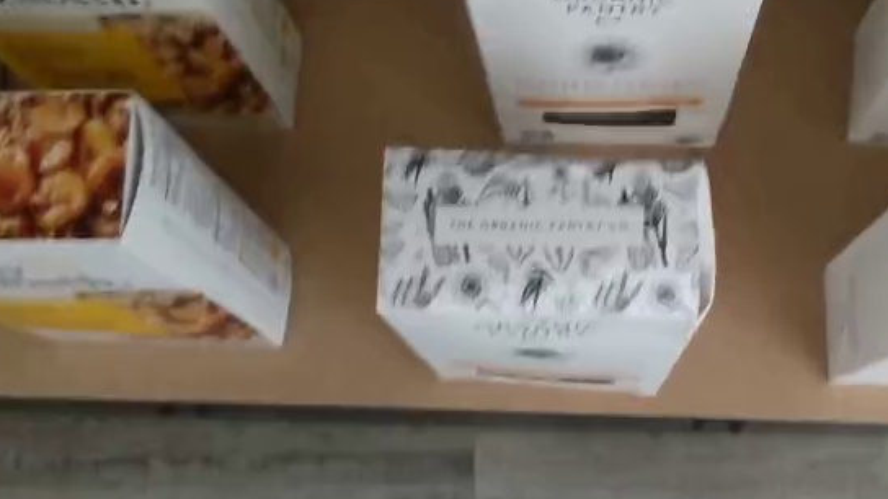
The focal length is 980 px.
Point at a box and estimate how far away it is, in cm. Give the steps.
Location: (532, 268)
Endpoints: (381, 264), (713, 280)
Apparent size = √((713 - 381)² + (280 - 264)²) = 332 px
Actual size ≈ 12.2 cm
Depth = focal length · actual size / apparent size = 980 · 12.2 / 332 = 36.0 cm
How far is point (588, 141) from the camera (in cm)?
54.9
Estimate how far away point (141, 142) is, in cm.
36.3
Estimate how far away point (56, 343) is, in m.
0.56
